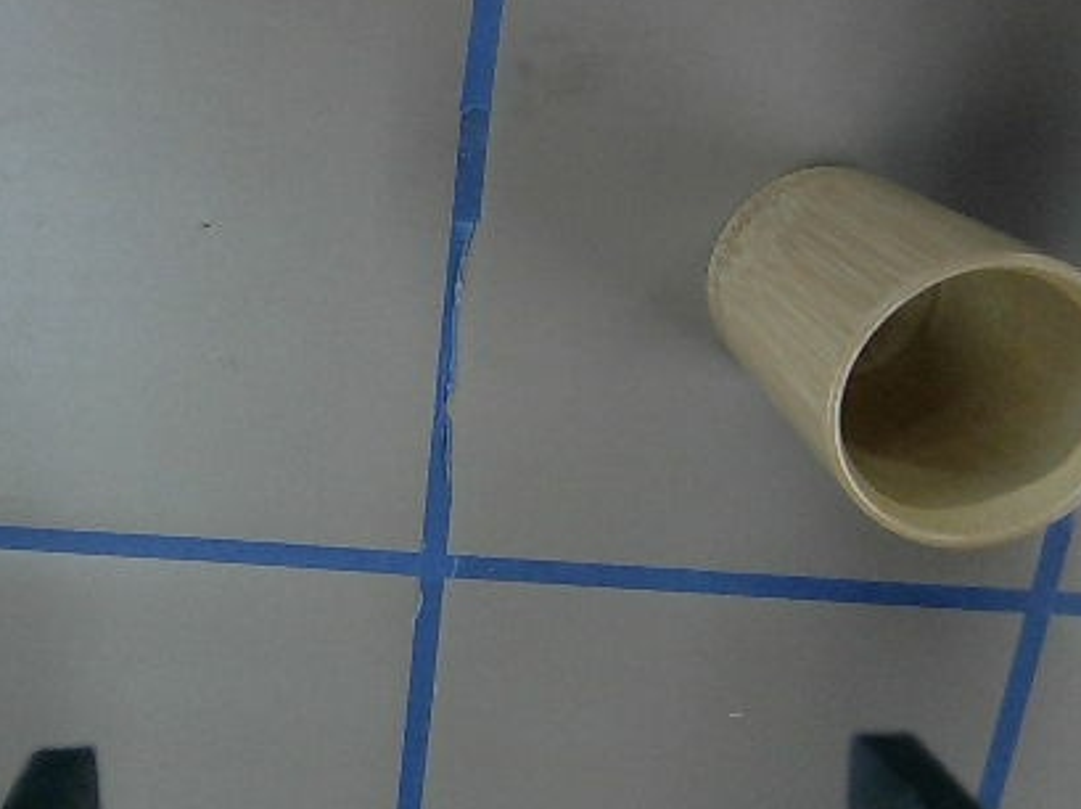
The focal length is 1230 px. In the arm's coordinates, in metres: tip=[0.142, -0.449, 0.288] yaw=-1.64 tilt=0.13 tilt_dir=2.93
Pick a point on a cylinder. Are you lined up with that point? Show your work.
Cylinder: at (947, 363)
Going straight down, the gripper lands at: (423, 289)
Error right in the image ≈ 0.165 m
Error up in the image ≈ -0.016 m
Image right, in the arm's axes = (cos(yaw), sin(yaw)) = (cos(-1.64), sin(-1.64)) = (-0.069, -0.998)
Image up, in the arm's axes = (-sin(yaw), cos(yaw)) = (0.998, -0.069)
Move = error right × image right + error up × image up = 0.165 × (-0.069, -0.998) + (-0.016) × (0.998, -0.069) = (-0.027, -0.164) m
Goal = tip + move = (0.142, -0.449) + (-0.027, -0.164) = (0.115, -0.613) m
Distance to move = √((-0.027)² + (-0.164)²) = 0.166 m
Lined up (within 0.02 m)? 0.166 ≥ 0.02, so no
